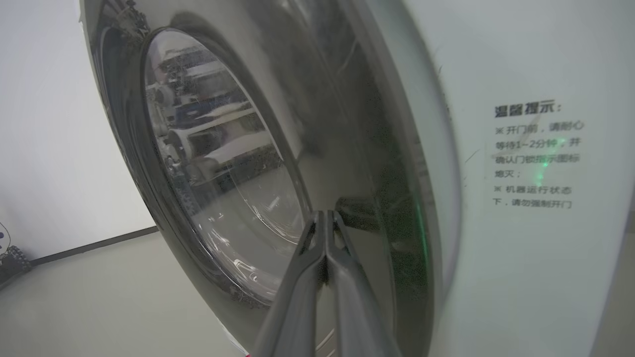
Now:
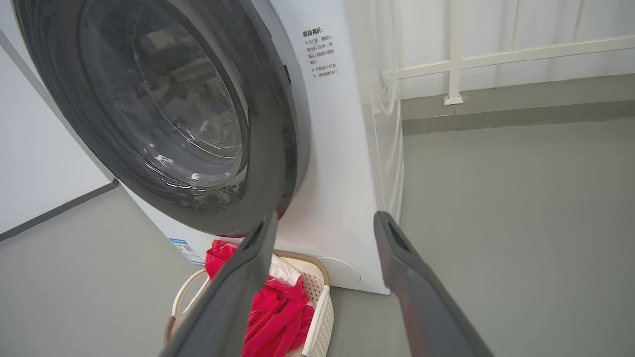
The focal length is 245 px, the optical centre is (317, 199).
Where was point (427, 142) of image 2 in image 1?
hidden
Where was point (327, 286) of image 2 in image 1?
out of view
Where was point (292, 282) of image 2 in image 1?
out of view
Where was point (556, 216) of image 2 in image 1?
out of view
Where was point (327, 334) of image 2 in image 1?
out of view
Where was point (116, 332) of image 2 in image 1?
out of view
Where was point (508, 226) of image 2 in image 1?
out of view
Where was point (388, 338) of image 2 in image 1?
out of view
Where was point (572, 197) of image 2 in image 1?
out of view
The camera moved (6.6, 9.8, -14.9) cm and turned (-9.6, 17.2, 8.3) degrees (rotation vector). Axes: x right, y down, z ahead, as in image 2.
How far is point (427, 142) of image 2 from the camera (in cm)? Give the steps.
Match in image 1: hidden, so can't triangulate
Depth ≈ 107.4 cm
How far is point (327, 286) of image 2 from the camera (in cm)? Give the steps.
Match in image 1: out of view, so can't triangulate
Depth ≈ 43.6 cm
